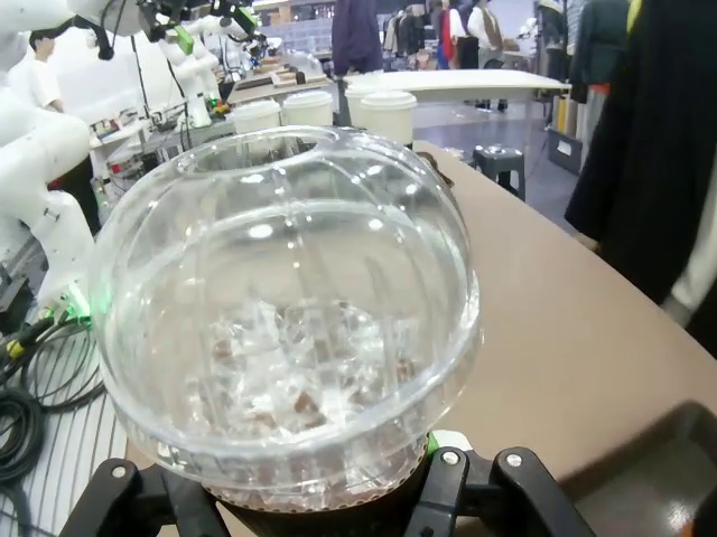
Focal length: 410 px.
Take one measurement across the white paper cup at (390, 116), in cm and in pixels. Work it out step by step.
Physical span ≈ 7.2 cm
Opposite edges: (365, 114), (411, 118)
Apparent span = √((411 − 365)² + (118 − 114)²) = 46 px
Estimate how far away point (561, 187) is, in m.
2.769
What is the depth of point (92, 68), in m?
1.752
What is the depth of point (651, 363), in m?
0.328
